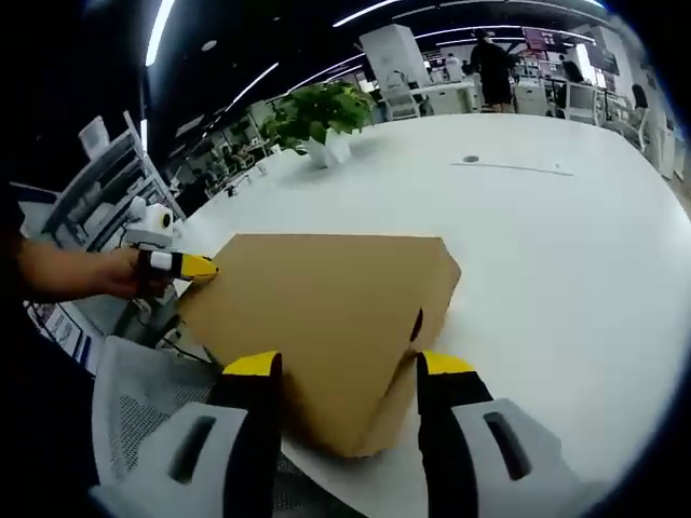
| true distance point (209,202) to point (254,174) | 38.1 cm |
| point (233,370) depth (from camera) | 8.2 cm |
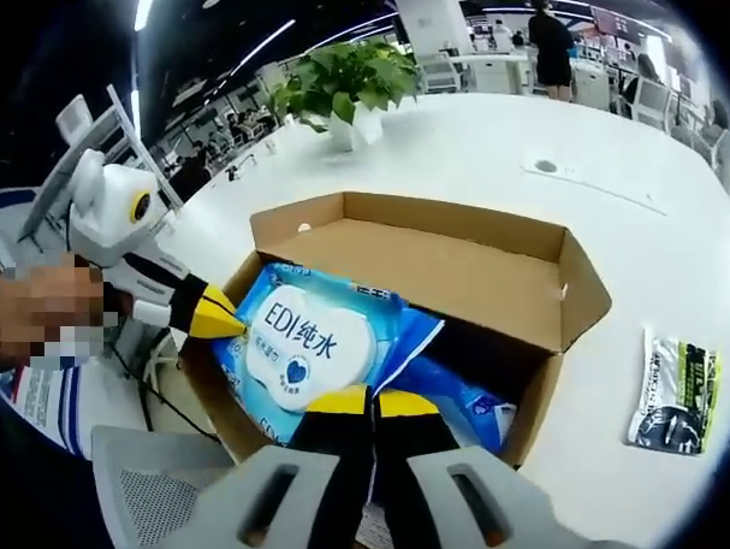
| true distance point (526,158) to point (269,375) | 49.8 cm |
| point (218,440) depth (from camera) | 22.3 cm |
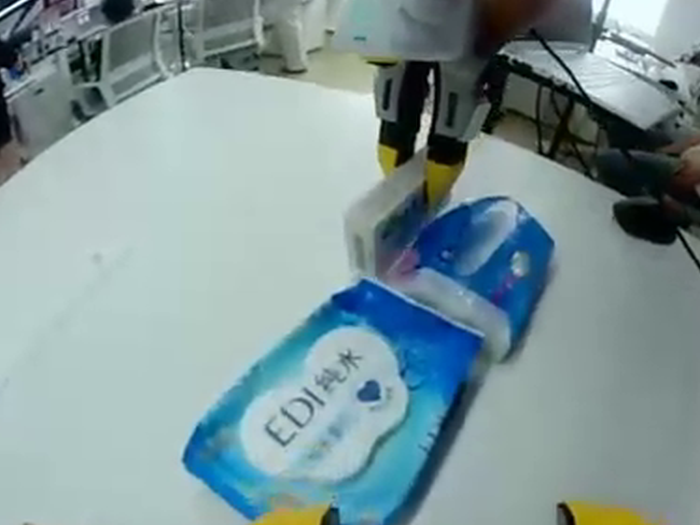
| true distance point (252,56) to point (491,234) | 343.1 cm |
| point (525,163) depth (from camera) | 47.8 cm |
